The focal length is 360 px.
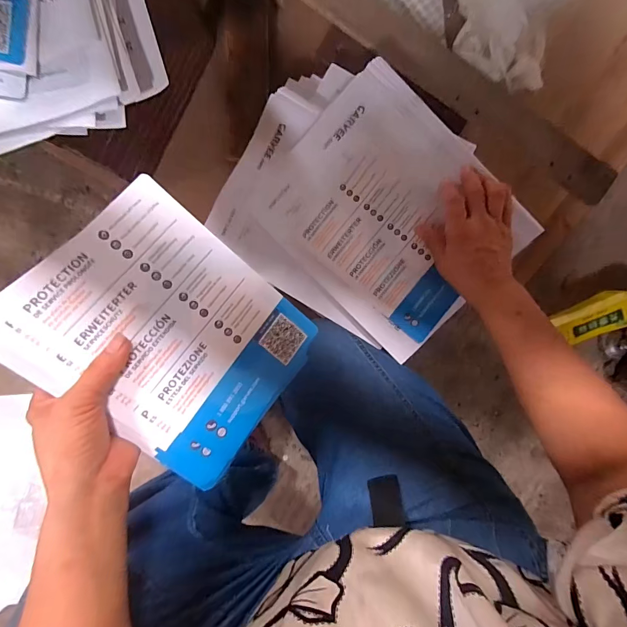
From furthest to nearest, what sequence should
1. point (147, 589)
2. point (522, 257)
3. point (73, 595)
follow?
point (522, 257), point (147, 589), point (73, 595)

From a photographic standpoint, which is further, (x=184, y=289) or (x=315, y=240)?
(x=315, y=240)

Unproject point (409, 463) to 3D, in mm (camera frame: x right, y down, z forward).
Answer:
(104, 164, 388)

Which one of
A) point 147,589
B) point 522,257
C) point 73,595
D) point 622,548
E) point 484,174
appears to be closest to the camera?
point 622,548

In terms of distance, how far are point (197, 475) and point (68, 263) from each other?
201 mm

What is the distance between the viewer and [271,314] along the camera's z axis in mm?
352

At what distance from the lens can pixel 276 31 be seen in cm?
54.1

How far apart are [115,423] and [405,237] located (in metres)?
0.36

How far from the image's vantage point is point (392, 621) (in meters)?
0.20

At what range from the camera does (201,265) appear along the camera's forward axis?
0.32 metres

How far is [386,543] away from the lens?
0.25 m

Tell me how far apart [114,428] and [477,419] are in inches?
24.53

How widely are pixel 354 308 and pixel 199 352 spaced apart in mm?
209

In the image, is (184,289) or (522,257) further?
(522,257)

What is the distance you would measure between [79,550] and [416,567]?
0.23m

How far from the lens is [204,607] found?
1.104 ft

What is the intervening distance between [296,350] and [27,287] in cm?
22.2

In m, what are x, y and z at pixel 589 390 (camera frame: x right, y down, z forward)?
(0.232, 0.065, 0.297)

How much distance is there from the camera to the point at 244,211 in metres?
0.48

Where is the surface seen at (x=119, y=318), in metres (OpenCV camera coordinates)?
(-0.157, 0.004, 0.294)

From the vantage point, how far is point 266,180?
473mm

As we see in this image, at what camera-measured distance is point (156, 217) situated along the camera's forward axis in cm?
31.0

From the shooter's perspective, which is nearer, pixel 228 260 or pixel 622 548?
pixel 622 548
